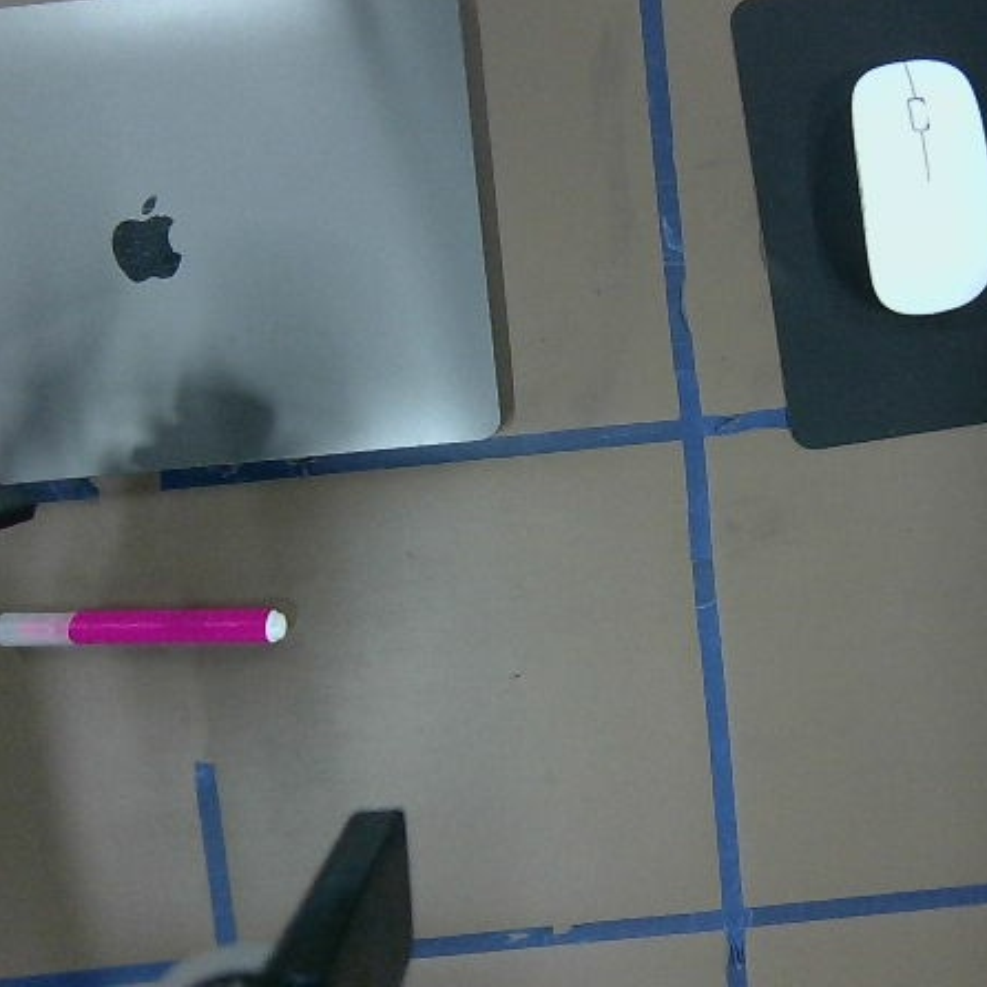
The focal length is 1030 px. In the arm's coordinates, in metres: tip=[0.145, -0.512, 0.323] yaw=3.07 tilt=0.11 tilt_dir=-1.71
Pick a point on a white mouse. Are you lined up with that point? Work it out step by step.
White mouse: at (921, 136)
Where the gripper would land: (661, 575)
Offset right in the picture ≈ 0.118 m
Offset up in the picture ≈ 0.196 m
Picture right, in the arm's axes = (cos(yaw), sin(yaw)) = (cos(3.07), sin(3.07)) = (-0.997, 0.072)
Picture up, in the arm's axes = (-sin(yaw), cos(yaw)) = (-0.072, -0.997)
Move = offset right × picture right + offset up × picture up = 0.118 × (-0.997, 0.072) + 0.196 × (-0.072, -0.997) = (-0.132, -0.187) m
Goal = tip + move = (0.145, -0.512) + (-0.132, -0.187) = (0.013, -0.699) m
Length of the move = √((-0.132)² + (-0.187)²) = 0.229 m
Lined up (within 0.02 m)? 0.229 ≥ 0.02, so no
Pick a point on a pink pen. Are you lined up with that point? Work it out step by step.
Pink pen: at (251, 622)
Where the gripper would land: (661, 575)
Offset right in the picture ≈ -0.188 m
Offset up in the picture ≈ -0.016 m
Picture right, in the arm's axes = (cos(yaw), sin(yaw)) = (cos(3.07), sin(3.07)) = (-0.997, 0.072)
Picture up, in the arm's axes = (-sin(yaw), cos(yaw)) = (-0.072, -0.997)
Move = offset right × picture right + offset up × picture up = -0.188 × (-0.997, 0.072) + (-0.016) × (-0.072, -0.997) = (0.189, 0.002) m
Goal = tip + move = (0.145, -0.512) + (0.189, 0.002) = (0.334, -0.510) m
Length of the move = √(0.189² + 0.002²) = 0.189 m
Lined up (within 0.02 m)? 0.189 ≥ 0.02, so no
